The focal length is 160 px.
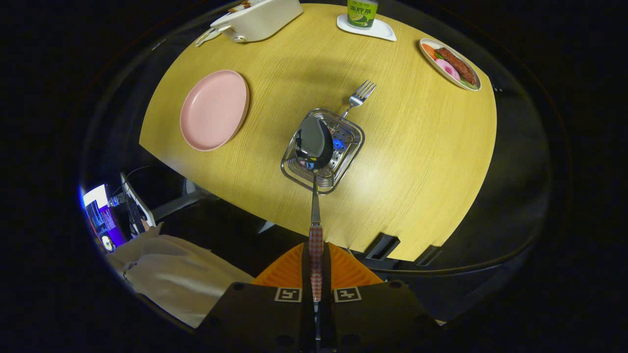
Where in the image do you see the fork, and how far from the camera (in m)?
[359,94], 0.185 m

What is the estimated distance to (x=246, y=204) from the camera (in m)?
0.322

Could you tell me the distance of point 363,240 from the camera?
0.306 metres

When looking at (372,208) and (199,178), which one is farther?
(199,178)

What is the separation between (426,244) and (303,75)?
50.2cm

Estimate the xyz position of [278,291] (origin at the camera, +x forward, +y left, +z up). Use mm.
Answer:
(62, 20, -63)

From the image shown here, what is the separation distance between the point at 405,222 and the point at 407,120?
0.227 meters

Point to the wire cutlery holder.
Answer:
(300, 174)

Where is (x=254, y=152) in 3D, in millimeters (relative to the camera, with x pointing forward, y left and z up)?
(286, 120, 66)

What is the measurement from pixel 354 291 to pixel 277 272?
0.052 meters

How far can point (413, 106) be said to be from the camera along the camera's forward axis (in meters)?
0.224

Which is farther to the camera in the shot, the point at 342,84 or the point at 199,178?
the point at 199,178

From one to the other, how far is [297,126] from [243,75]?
202mm

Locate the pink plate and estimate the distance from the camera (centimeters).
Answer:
[214, 110], 26.2 centimeters

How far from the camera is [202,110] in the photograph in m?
0.262

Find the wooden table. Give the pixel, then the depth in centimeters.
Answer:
(417, 161), 25.2 centimeters

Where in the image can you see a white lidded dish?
(258,19)

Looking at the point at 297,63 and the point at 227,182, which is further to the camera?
the point at 227,182

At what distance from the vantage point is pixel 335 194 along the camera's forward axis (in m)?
0.286

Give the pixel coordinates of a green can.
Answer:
(362, 12)

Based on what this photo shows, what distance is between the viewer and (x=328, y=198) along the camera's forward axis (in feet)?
0.947

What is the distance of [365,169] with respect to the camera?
26.9cm

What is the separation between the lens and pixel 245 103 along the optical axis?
0.236 metres
